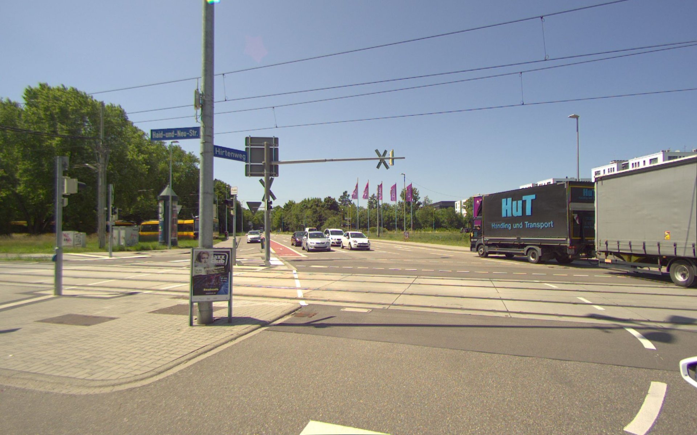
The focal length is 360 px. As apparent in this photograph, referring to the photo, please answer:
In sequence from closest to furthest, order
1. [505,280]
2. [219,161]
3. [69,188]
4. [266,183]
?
[219,161]
[69,188]
[505,280]
[266,183]

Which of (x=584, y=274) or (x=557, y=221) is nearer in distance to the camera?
(x=584, y=274)

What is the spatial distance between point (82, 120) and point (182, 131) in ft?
163

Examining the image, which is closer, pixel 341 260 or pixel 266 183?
pixel 341 260

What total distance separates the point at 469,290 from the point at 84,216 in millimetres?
55954

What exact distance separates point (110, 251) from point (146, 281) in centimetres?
1614

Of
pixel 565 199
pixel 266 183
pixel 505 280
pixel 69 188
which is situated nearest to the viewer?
pixel 69 188

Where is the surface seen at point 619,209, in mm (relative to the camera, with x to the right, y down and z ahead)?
(9698, -370, 12902)

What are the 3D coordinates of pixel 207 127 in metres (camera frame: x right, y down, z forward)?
(-2.47, -1.53, 6.15)

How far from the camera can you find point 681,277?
35.1 feet

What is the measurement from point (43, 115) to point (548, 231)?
174ft

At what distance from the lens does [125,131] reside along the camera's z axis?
49191 mm

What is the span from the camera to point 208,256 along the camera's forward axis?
6115 millimetres

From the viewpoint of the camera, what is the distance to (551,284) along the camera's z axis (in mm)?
10536

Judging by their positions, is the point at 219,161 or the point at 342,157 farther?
the point at 342,157

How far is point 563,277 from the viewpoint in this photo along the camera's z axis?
12066mm

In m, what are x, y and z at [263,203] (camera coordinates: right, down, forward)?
(-4.69, -0.84, 19.18)

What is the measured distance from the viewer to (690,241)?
10.2 m

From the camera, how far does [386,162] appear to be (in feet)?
70.4

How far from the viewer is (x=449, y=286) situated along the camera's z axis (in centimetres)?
1017

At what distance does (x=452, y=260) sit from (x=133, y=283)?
13.2m

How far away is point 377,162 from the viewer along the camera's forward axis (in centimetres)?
2131

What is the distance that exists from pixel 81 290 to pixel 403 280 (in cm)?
894
